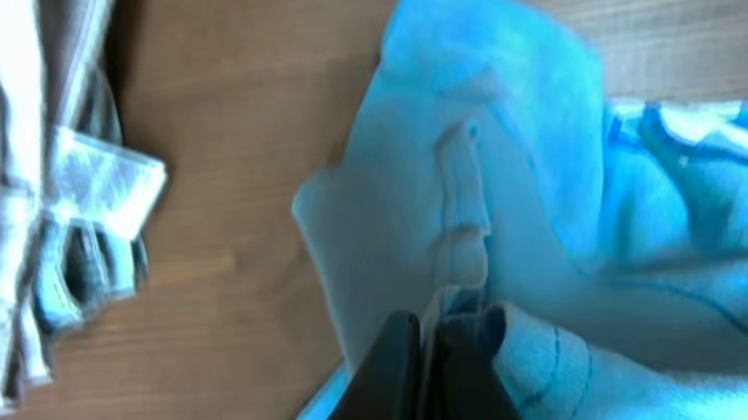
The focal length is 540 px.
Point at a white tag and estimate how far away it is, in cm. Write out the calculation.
Location: (106, 180)
Edge pixels: (88, 222), (113, 144)
Size in the image = sqrt((113 - 88)^2 + (222 - 144)^2) = 82 px
Real size: about 3.8 cm
Distance from the camera = focal length * real size / size in the image = 540 * 3.8 / 82 = 25.0 cm
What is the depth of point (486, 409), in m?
0.062
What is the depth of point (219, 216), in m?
0.286
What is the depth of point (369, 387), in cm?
6.6
